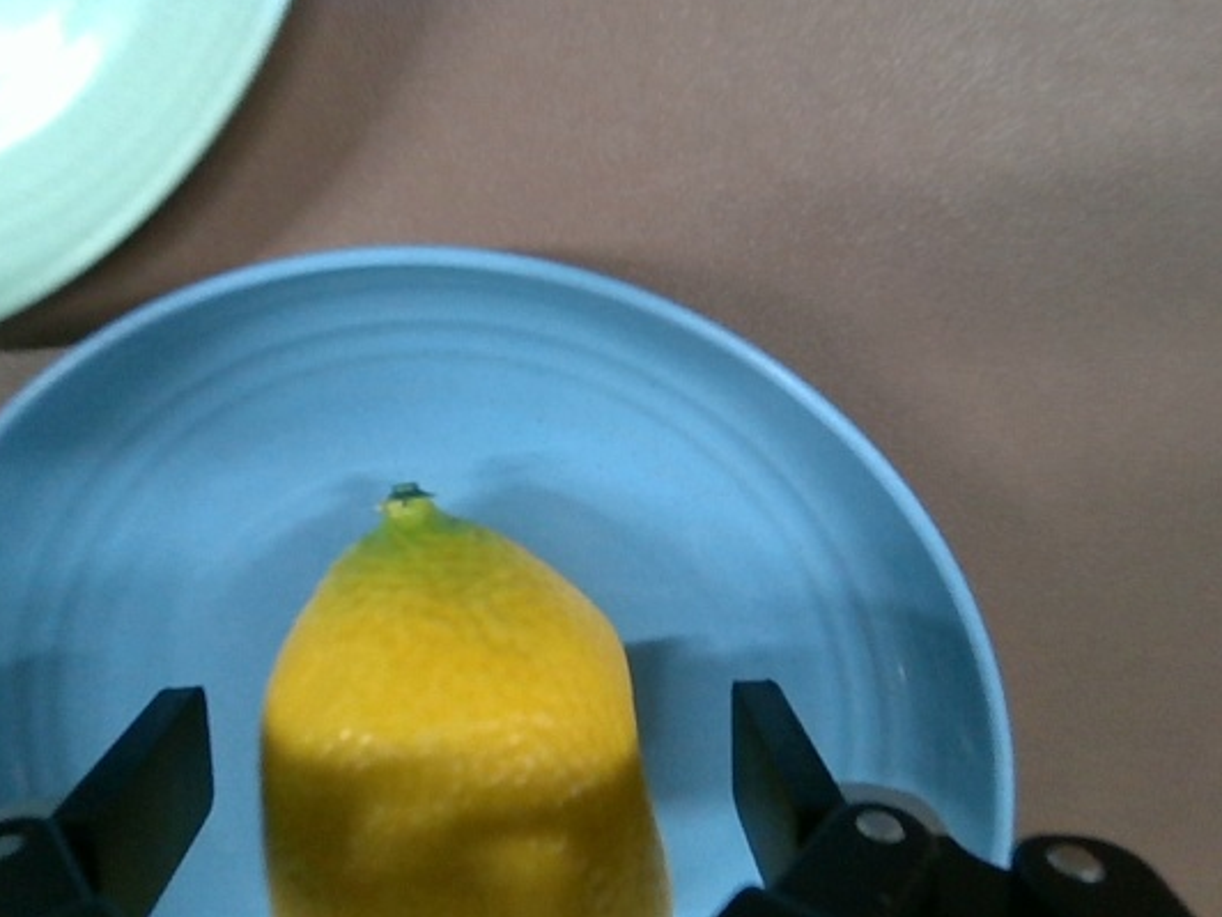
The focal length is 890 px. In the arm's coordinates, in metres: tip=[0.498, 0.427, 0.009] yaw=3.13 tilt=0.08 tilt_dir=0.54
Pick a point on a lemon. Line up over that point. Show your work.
Lemon: pixel (460, 713)
Spot straight below the gripper: (473, 695)
Offset right in the picture ≈ 0.004 m
Offset up in the picture ≈ 0.021 m, ignoring height (the point only appears below the landing spot because of the viewpoint)
Picture right, in the arm's axes = (cos(yaw), sin(yaw)) = (cos(3.13), sin(3.13)) = (-1.000, 0.012)
Picture up, in the arm's axes = (-sin(yaw), cos(yaw)) = (-0.012, -1.000)
Move = offset right · picture right + offset up · picture up = 0.004 · (-1.000, 0.012) + 0.021 · (-0.012, -1.000) = (-0.004, -0.021) m
New position = tip + move = (0.498, 0.427) + (-0.004, -0.021) = (0.494, 0.406) m
Distance to move = √((-0.004)² + (-0.021)²) = 0.021 m
Already lined up (within 0.02 m)? 0.021 ≥ 0.02, so no
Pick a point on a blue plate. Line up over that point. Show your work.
Blue plate: pixel (710, 483)
Spot straight below the gripper: (473, 695)
Offset right in the picture ≈ 0.043 m
Offset up in the picture ≈ 0.040 m
Picture right, in the arm's axes = (cos(yaw), sin(yaw)) = (cos(3.13), sin(3.13)) = (-1.000, 0.012)
Picture up, in the arm's axes = (-sin(yaw), cos(yaw)) = (-0.012, -1.000)
Move = offset right · picture right + offset up · picture up = 0.043 · (-1.000, 0.012) + 0.040 · (-0.012, -1.000) = (-0.043, -0.039) m
New position = tip + move = (0.498, 0.427) + (-0.043, -0.039) = (0.455, 0.388) m
Distance to move = √((-0.043)² + (-0.039)²) = 0.058 m
Already lined up (within 0.02 m)? 0.058 ≥ 0.02, so no
